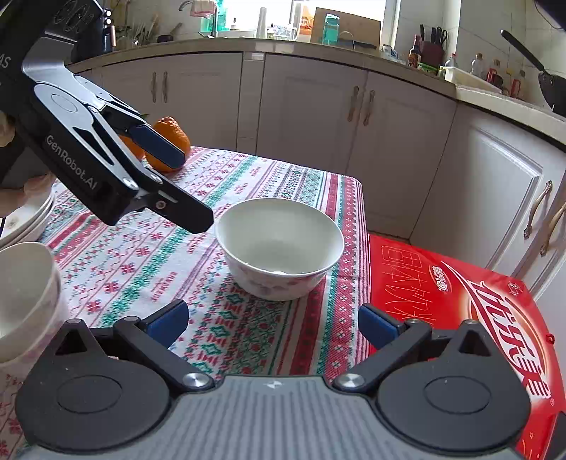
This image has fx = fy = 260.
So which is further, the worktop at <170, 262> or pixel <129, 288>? the worktop at <170, 262>
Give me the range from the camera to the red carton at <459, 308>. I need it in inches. 9.8 in
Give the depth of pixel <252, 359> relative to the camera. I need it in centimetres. 18.2 cm
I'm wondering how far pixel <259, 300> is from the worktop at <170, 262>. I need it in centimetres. 10.0 cm
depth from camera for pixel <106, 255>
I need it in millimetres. 244 mm
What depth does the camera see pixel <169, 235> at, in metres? 0.284 m
